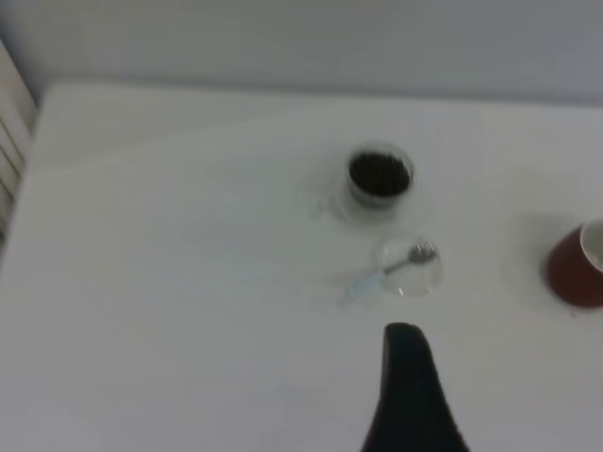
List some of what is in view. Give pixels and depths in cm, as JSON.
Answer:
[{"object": "red cup", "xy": [577, 273], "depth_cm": 66.2}]

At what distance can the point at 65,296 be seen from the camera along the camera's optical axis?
2.170 ft

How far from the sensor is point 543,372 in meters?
0.666

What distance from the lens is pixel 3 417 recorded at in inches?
23.48

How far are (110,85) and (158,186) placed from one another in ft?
0.607

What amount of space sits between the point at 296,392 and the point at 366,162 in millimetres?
280

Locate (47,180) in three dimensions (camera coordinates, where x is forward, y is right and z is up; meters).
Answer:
(0.728, -0.326, 0.066)

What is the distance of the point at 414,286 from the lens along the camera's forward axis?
703 mm

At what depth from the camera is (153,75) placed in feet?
2.674

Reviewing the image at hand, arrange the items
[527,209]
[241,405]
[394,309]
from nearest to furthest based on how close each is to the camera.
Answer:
1. [241,405]
2. [394,309]
3. [527,209]

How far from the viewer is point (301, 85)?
0.834m

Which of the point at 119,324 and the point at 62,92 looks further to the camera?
the point at 62,92

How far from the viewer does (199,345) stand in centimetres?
64.8

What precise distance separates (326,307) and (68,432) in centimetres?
30.3

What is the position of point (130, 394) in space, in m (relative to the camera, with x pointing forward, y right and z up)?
(0.617, -0.188, -0.172)

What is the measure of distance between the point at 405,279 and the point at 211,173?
285mm

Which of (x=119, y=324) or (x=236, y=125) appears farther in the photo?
(x=236, y=125)

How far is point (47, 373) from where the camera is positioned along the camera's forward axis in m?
0.621
